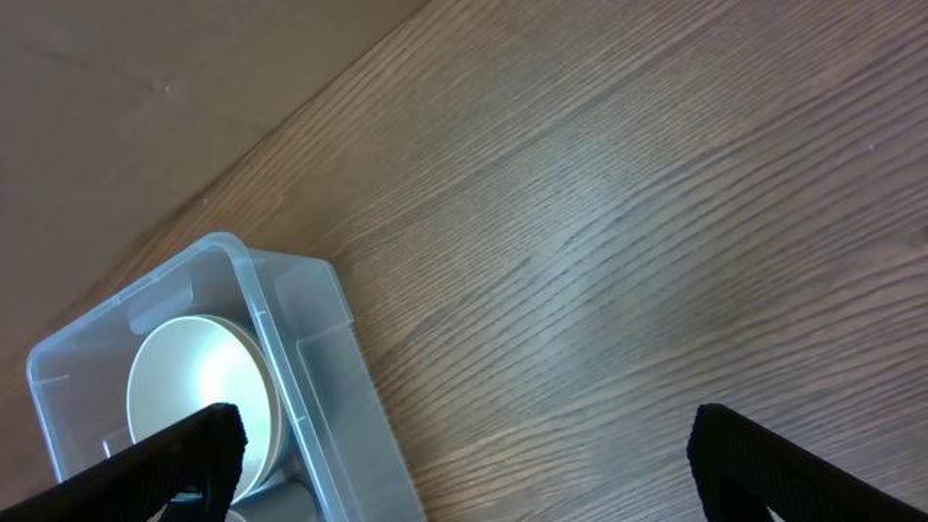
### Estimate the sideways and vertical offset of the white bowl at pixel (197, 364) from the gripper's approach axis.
left: 25.0 cm; down: 20.3 cm

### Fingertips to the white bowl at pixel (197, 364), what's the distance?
43.2 cm

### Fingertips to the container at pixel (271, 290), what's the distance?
30.2 cm

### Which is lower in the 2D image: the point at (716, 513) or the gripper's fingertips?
the point at (716, 513)

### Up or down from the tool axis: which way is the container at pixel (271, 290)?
down

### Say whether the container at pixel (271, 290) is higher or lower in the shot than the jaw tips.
higher

